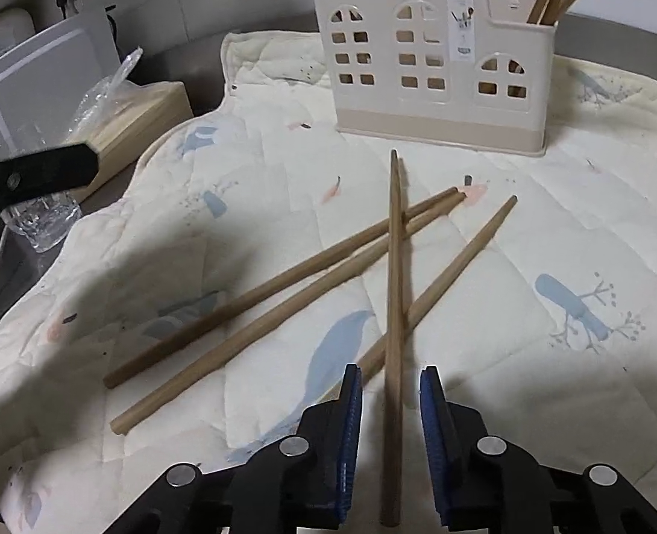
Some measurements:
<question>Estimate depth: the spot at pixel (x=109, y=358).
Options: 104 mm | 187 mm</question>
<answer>187 mm</answer>
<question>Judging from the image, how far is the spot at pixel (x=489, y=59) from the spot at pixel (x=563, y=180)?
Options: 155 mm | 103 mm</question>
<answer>103 mm</answer>
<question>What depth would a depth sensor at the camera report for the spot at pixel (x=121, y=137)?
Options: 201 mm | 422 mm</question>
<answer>422 mm</answer>
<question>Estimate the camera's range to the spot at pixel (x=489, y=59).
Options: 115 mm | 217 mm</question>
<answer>217 mm</answer>
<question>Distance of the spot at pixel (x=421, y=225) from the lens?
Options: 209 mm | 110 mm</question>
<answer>209 mm</answer>
